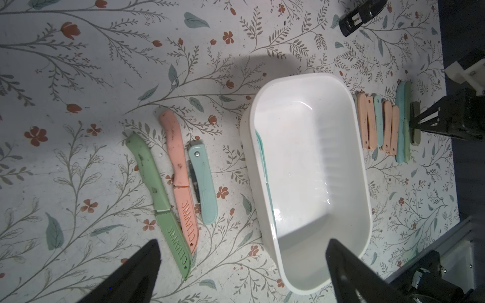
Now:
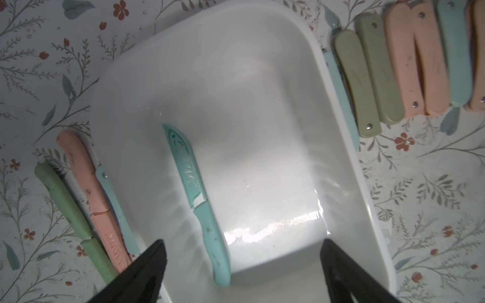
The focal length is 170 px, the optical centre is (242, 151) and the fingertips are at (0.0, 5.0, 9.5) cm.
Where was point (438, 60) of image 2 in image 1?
[374, 123]
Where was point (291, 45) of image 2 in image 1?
[338, 103]
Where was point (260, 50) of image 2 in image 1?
[312, 96]
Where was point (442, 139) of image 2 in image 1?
[372, 162]
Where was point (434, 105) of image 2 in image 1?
[372, 144]
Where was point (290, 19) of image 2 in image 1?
[347, 92]
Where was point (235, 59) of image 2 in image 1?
[295, 96]
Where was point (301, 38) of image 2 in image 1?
[348, 103]
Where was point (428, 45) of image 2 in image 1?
[370, 115]
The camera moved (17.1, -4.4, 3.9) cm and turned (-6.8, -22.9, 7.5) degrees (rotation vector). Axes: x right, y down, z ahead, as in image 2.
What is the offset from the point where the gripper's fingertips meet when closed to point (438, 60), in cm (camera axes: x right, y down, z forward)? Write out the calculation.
Match in image 1: (374, 123)
Lens distortion: small
Corrected for the turn = (374, 123) rotated by (6.8, 22.9, -7.5) degrees = (547, 41)
Shift in x = 547 - 438 = 109 px
Pixels from centre = 547 - 242 = 305 px
Depth = (focal length * move right - pixels from centre * move ahead) / shift = (170 * 17.1 - 305 * 3.9) / 109 = (2907 - 1189.5) / 109 = 1717.5 / 109 = 15.8 cm
Right of the camera: about 18.3 cm
Down from the camera: about -8.0 cm
From the fingertips = (right, down, depth) - fingertips = (18.3, -8.0, 15.8) - (0.0, 5.0, 9.5) = (18.3, -13.0, 6.3) cm
Between the fingers? no
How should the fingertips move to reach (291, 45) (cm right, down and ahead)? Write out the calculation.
Match in image 1: (338, 103)
Lens distortion: small
Corrected for the turn = (338, 103) rotated by (6.8, 22.9, -7.5) degrees = (460, 29)
Shift in x = 460 - 291 = 169 px
Pixels from centre = 460 - 242 = 218 px
Depth = (focal length * move right - pixels from centre * move ahead) / shift = (170 * 17.1 - 218 * 3.9) / 169 = (2907 - 850.2) / 169 = 2056.8 / 169 = 12.2 cm
Right of the camera: about 3.5 cm
Down from the camera: about -7.1 cm
From the fingertips = (right, down, depth) - fingertips = (3.5, -7.1, 12.2) - (0.0, 5.0, 9.5) = (3.5, -12.1, 2.7) cm
Between the fingers? no
